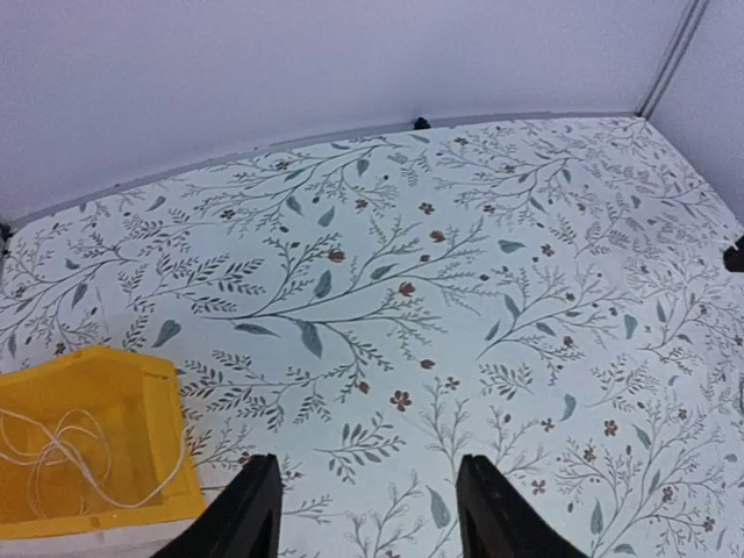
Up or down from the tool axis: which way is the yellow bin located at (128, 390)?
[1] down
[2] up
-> [1]
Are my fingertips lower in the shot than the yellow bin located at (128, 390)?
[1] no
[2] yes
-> [2]
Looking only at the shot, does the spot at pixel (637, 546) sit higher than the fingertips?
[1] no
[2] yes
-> [1]
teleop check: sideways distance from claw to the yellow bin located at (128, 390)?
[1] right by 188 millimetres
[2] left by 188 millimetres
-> [2]
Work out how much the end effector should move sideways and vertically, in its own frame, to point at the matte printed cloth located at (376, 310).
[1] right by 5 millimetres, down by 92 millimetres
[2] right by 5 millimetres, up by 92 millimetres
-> [1]
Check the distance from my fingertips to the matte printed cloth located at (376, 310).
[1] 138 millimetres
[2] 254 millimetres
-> [2]
